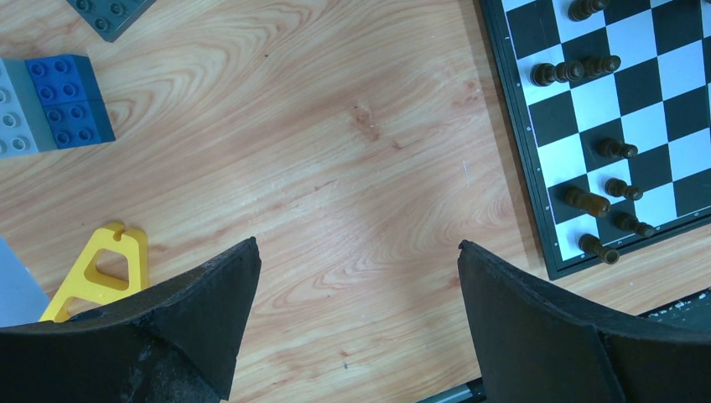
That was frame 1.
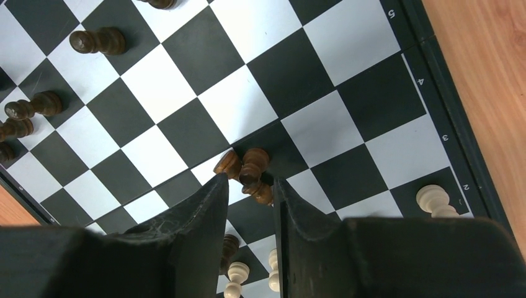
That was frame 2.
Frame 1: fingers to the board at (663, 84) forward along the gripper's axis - 17.4 centimetres
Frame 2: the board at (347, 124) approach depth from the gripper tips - 2.5 centimetres
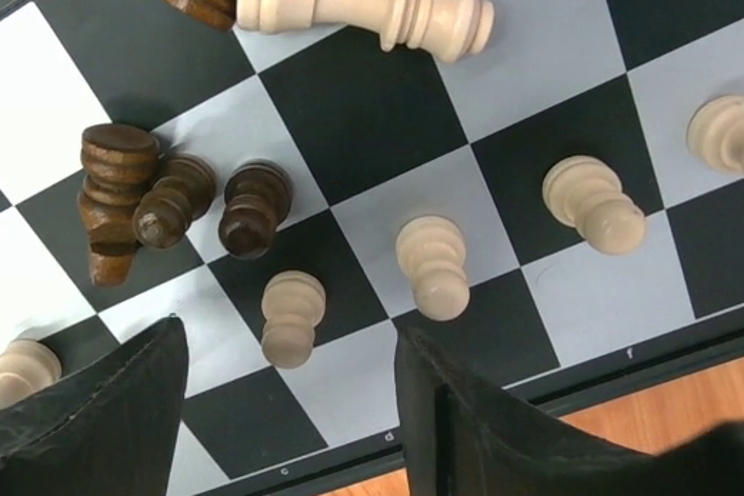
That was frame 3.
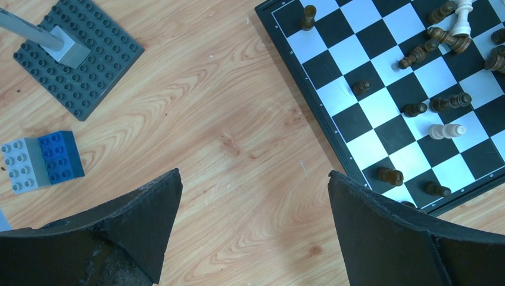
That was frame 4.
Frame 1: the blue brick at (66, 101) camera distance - 26.4 centimetres
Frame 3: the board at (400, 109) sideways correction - 2.5 centimetres to the right
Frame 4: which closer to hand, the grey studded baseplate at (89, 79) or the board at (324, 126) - the board
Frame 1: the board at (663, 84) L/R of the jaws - right
